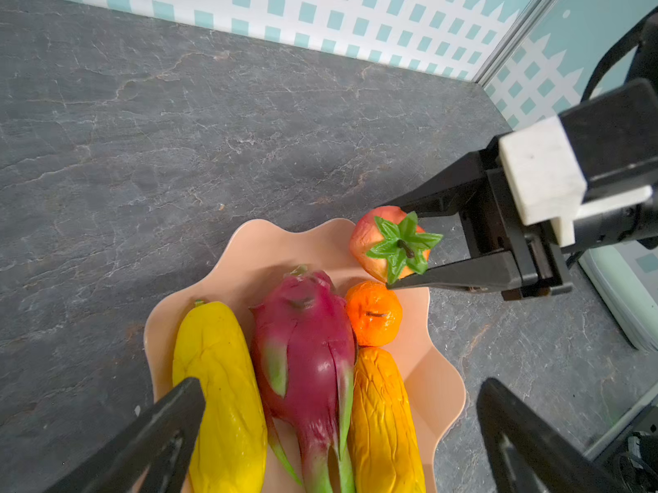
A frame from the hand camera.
Operator: Pick the nearer of the gourd at (383,418) and the round orange at (374,313).
1. the gourd
2. the round orange
Robot: 1.
Operator: Which is closer: the fruit bowl at (264,256), the dragon fruit at (306,354)?
1. the fruit bowl
2. the dragon fruit
Robot: 2.
Operator: How much depth separates the strawberry at (387,243) from pixel (446,153)?
1. 238 mm
2. 518 mm
3. 351 mm
4. 161 mm
Robot: 3.
Operator: distance from camera to pixel (313,345)?
1. 809 mm
2. 95 mm
3. 194 mm
4. 397 mm
Robot: 3.
